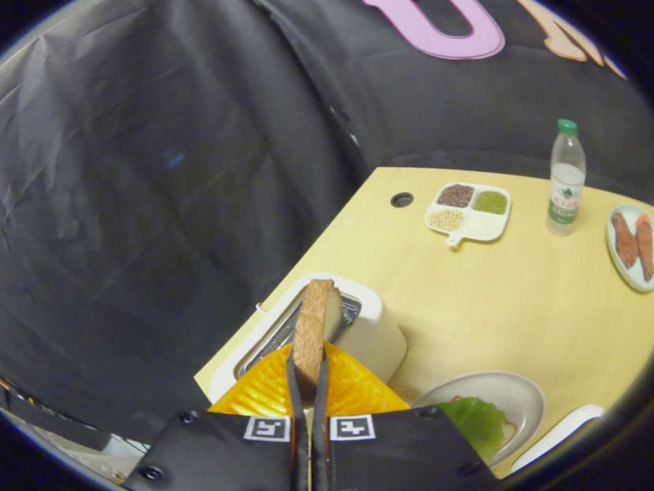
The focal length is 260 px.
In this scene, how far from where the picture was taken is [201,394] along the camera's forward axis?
0.783 meters

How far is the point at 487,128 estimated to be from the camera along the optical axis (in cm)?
50.0

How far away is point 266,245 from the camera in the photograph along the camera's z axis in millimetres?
789

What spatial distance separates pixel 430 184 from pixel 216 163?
1.815ft

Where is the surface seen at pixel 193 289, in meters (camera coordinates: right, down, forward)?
(-0.388, 0.150, 0.680)

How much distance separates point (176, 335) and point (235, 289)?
267 mm

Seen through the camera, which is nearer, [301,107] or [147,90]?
[147,90]

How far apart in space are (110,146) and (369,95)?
27.88 inches

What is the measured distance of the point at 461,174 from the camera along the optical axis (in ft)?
1.784

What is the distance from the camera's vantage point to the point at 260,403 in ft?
0.253

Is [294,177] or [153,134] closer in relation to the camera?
[153,134]

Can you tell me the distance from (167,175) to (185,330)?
1.753ft

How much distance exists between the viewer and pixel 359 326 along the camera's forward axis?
0.694 feet

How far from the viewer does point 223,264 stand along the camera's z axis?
0.720 m

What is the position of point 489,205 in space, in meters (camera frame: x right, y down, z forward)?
(0.312, -0.086, 0.422)

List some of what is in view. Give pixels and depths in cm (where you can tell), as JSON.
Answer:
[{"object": "water bottle", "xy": [565, 181]}, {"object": "pale wooden tabletop", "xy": [510, 307], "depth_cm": 29.7}, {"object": "white toaster", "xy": [372, 331], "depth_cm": 21.2}]

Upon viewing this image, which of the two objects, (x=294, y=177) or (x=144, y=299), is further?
(x=294, y=177)

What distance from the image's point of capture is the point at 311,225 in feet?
2.844
